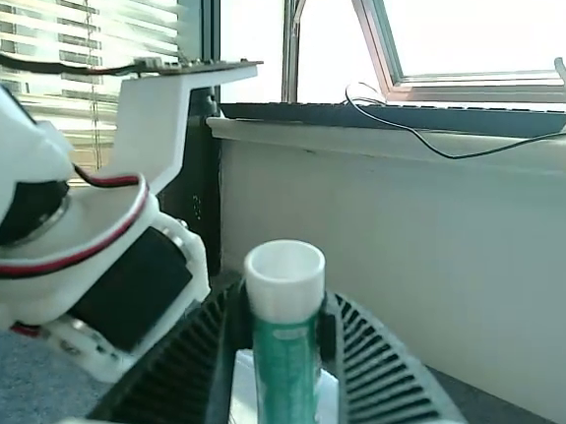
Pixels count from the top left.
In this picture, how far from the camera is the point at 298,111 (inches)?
I'd say 21.7 inches.

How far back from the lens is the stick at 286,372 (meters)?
About 0.119 meters.

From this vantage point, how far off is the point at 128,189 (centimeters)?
Maybe 13.2 centimeters.

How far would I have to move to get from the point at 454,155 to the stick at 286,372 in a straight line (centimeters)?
~33.2 centimeters

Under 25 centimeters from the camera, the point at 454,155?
No.

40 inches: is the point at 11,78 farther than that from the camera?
No.

